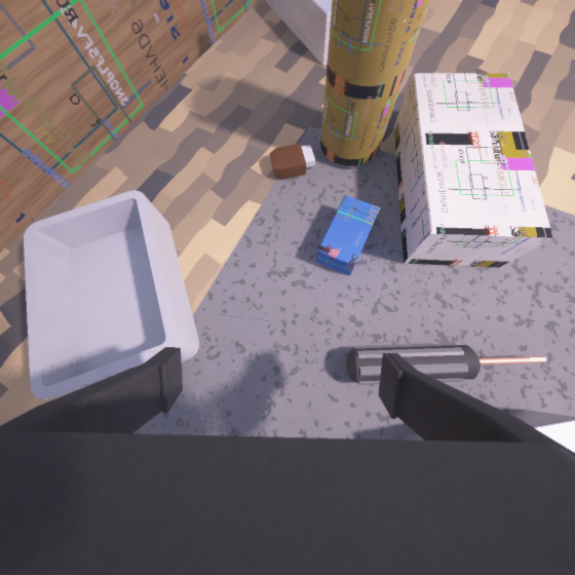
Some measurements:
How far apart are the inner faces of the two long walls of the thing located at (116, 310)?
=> Approx. 3.0 inches.
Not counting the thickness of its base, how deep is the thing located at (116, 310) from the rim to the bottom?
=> Approx. 1.2 inches.
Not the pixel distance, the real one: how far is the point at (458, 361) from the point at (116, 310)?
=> Approx. 9.4 inches.
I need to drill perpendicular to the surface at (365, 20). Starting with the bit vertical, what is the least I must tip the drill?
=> Approx. 90 degrees.
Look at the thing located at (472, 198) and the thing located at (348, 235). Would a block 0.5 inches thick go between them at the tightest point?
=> Yes.
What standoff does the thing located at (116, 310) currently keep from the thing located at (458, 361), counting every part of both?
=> Approx. 4.2 inches.
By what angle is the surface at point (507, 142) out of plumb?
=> Approx. 90 degrees.
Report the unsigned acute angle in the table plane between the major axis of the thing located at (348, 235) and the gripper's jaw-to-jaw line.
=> Approx. 66 degrees.
